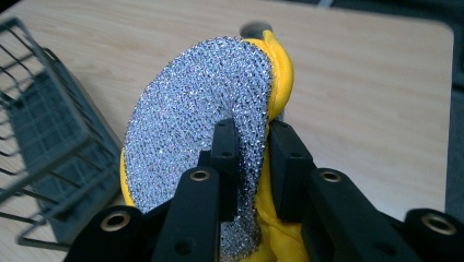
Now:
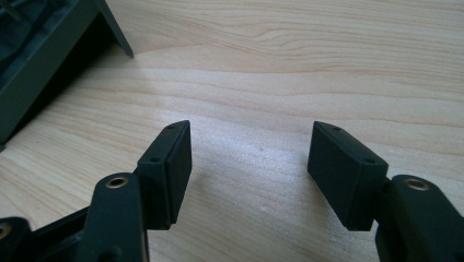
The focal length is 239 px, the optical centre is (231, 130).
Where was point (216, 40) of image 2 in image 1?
hidden
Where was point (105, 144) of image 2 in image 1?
hidden
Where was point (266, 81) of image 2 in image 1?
hidden
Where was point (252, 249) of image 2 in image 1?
out of view
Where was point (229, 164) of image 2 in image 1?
out of view
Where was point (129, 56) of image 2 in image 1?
hidden
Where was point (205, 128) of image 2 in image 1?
hidden
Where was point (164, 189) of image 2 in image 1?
on the gripper
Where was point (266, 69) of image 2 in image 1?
hidden
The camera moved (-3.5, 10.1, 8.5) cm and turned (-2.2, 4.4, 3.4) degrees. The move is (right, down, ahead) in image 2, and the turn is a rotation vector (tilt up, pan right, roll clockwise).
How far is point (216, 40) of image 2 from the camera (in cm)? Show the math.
Same point in image 1: hidden, so can't triangulate
Estimated depth ≈ 15.6 cm
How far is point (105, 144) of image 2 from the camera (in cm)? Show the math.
Same point in image 1: hidden, so can't triangulate
Estimated depth ≈ 12.6 cm
